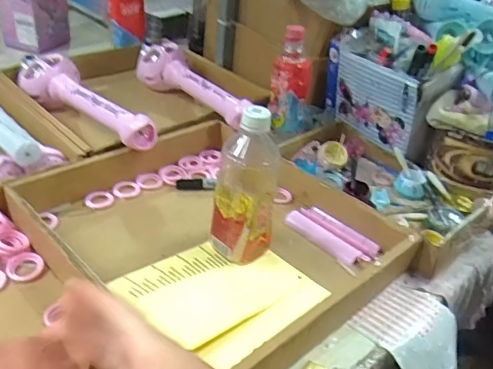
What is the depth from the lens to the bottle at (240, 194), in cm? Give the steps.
Edge pixels: (256, 105), (237, 264)
Actual span across the line of sight ≈ 18.0 cm
Span in pixels = sqrt((256 - 237)^2 + (264 - 105)^2) = 160 px
Focal length ≈ 490 px
Distance = focal length * actual span / span in pixels = 490 * 18.0 / 160 = 55.1 cm
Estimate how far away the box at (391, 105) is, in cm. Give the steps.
Edge pixels: (339, 56), (461, 76)
Actual span across the line of sight ≈ 20.0 cm
Span in pixels = sqrt((461 - 339)^2 + (76 - 56)^2) = 124 px
Distance = focal length * actual span / span in pixels = 490 * 20.0 / 124 = 79.0 cm
